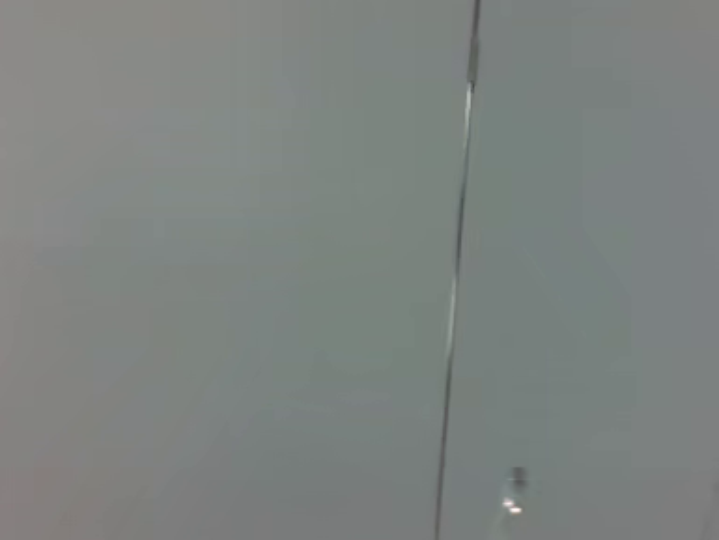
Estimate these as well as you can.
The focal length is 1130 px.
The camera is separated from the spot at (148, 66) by 34in.
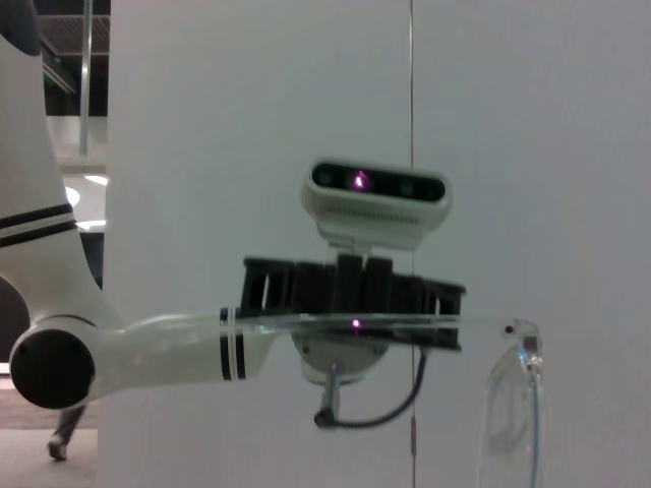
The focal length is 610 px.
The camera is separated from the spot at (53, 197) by 19in.
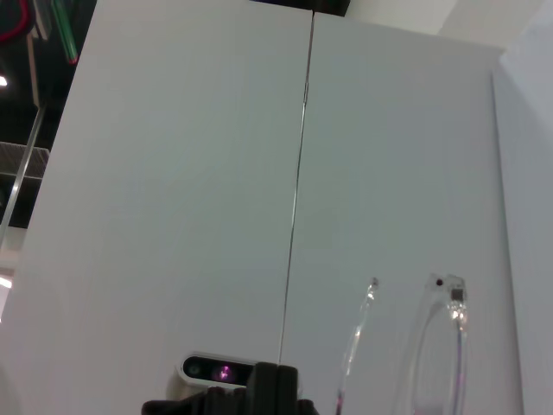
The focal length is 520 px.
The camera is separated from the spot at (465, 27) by 45in.
